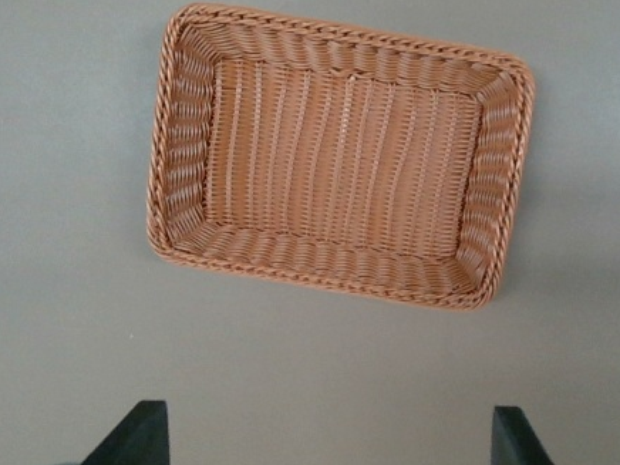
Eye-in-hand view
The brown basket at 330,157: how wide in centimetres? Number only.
24.4
